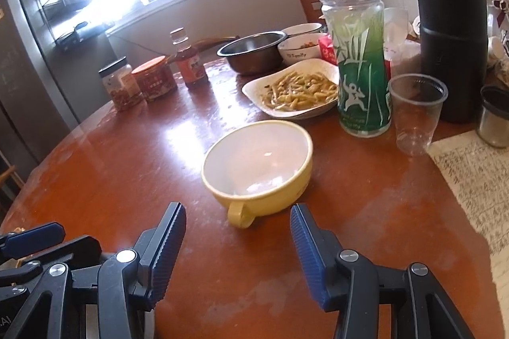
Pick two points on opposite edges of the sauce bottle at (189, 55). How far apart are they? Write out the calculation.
Physical size ~ 6.0 cm
Endpoints: (175, 62), (198, 51)
Apparent size = sqrt((198 - 175)**2 + (62 - 51)**2) = 25 px
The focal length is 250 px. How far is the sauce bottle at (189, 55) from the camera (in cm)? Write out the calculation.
Depth = focal length * physical size / apparent size = 250 * 6.0 / 25 = 60.0 cm
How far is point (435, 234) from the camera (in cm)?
15.0
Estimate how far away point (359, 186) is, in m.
0.224
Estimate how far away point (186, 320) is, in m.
0.165
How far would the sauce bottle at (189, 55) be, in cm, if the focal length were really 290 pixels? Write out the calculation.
Depth = focal length * physical size / apparent size = 290 * 6.0 / 25 = 69.6 cm
